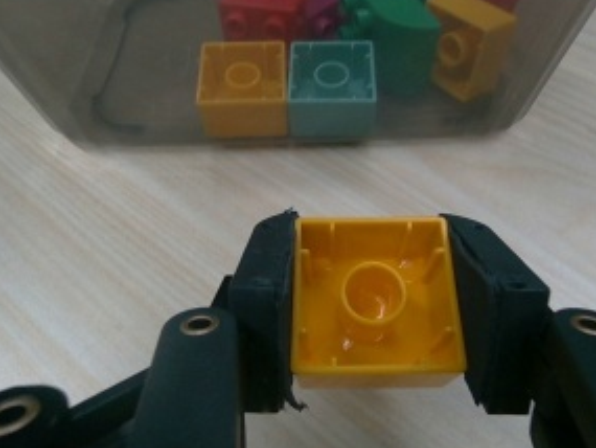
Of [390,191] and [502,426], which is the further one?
[390,191]

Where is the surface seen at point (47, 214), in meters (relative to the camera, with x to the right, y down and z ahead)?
(-0.091, -0.003, 0.171)

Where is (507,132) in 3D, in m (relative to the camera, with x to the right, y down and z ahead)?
(0.088, -0.038, 0.185)

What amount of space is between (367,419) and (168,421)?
0.288 ft

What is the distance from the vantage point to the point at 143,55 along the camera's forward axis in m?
0.143

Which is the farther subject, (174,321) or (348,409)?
(348,409)

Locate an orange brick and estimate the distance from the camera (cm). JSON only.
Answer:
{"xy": [373, 294], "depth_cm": 9.5}

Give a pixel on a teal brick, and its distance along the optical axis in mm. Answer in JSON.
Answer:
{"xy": [333, 84], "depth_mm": 155}

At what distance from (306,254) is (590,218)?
125 millimetres

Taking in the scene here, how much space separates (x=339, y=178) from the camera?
0.175 meters

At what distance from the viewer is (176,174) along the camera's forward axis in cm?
17.9

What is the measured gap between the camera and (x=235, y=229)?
0.164 meters

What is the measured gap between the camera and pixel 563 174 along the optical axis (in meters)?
0.172

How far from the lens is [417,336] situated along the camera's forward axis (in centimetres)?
9.0

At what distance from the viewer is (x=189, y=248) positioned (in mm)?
160

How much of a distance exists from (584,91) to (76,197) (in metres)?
0.221

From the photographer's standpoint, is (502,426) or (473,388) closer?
(473,388)

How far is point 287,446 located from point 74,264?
0.093 meters

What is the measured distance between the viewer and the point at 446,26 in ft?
0.441
